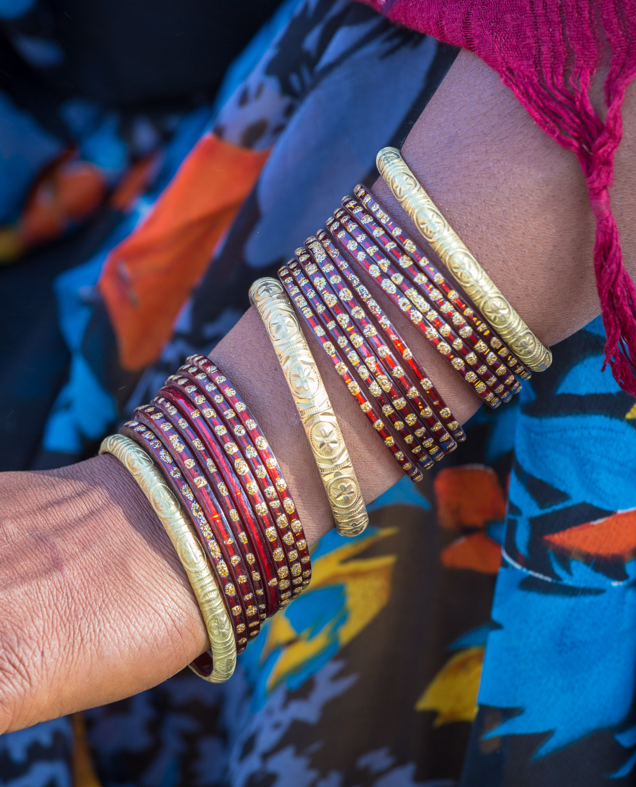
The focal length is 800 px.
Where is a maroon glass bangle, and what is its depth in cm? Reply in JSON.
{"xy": [196, 511], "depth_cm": 19.4}
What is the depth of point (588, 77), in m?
0.176
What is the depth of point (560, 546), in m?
0.241
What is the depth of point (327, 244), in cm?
20.7
